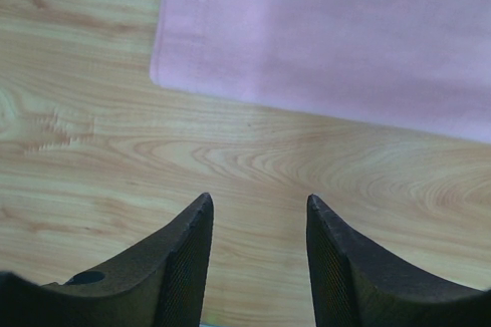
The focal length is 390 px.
### is the gripper right of the pink cloth near (300, 9)
(Y/N)
N

### What forward distance along the tool axis separates the fingertips from the pink cloth near (300, 9)?
~13.9 cm

